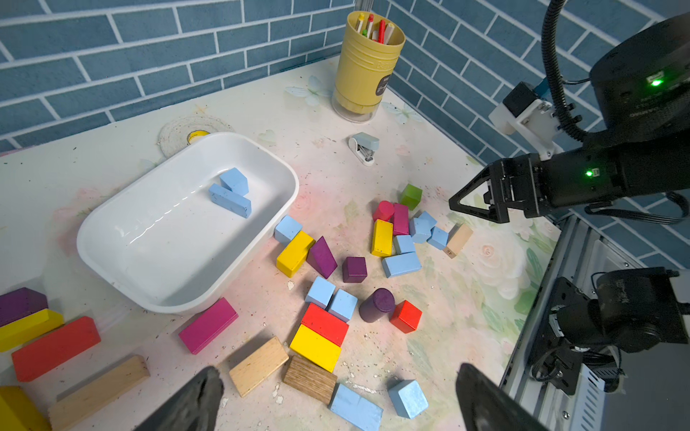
How far do I need to slide sideways to line up with the pink brick at (219, 316)? Use a full sentence. Relative to the jaws, the side-to-side position of the pink brick at (219, 316) is 14.2 centimeters to the left.
Straight-line distance, gripper fingertips to the white tray at (166, 246)? Use a full sentence. The white tray at (166, 246) is located 32.8 centimeters from the end effector's fingertips.
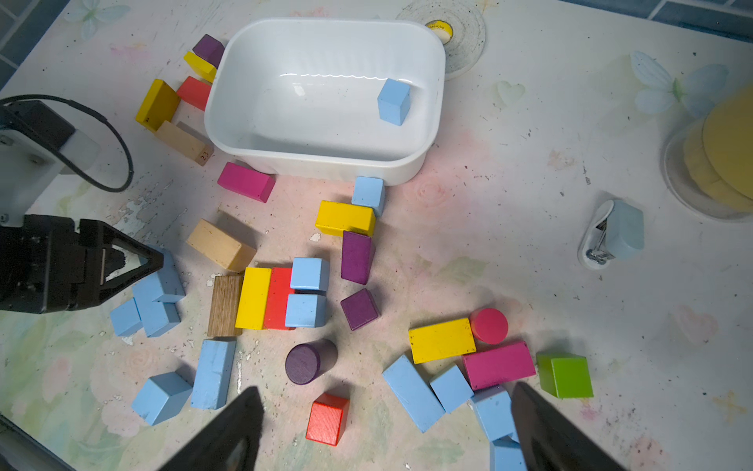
How far do I need to slide sideways to line up with the cube at (160, 399)? Use a full sentence. Relative to the jaws, the side-to-side position of the cube at (160, 399) is 21.1 centimeters to the left.
Straight-line distance, gripper fingertips to the yellow block at (440, 340)? Use a full sentence. The yellow block at (440, 340) is located 17.3 centimeters from the end effector's fingertips.
